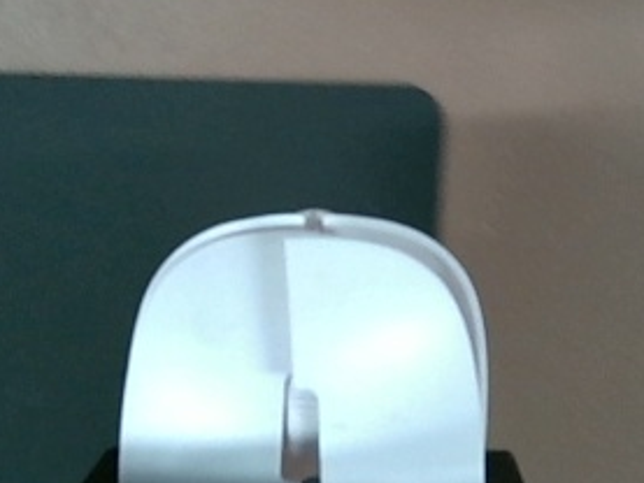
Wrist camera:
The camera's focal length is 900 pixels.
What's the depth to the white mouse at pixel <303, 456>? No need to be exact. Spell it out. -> six inches
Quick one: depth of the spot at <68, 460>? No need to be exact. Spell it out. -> eleven inches
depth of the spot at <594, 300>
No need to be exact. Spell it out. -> ten inches
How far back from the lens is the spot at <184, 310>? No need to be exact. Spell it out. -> six inches
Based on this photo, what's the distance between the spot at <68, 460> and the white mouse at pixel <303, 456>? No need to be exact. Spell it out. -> six inches
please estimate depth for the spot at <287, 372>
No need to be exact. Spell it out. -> five inches
